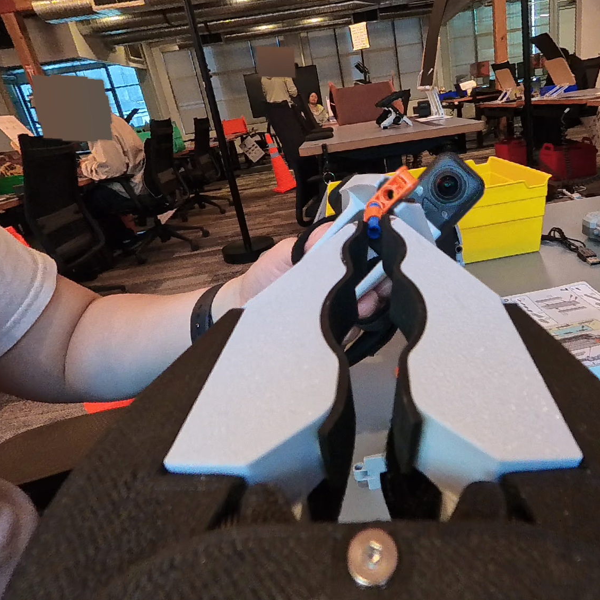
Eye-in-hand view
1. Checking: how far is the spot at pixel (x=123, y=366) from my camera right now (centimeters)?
39.3 cm
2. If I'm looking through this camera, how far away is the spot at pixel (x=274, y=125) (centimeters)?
215.6 cm
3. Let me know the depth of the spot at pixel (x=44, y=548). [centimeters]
6.5 cm
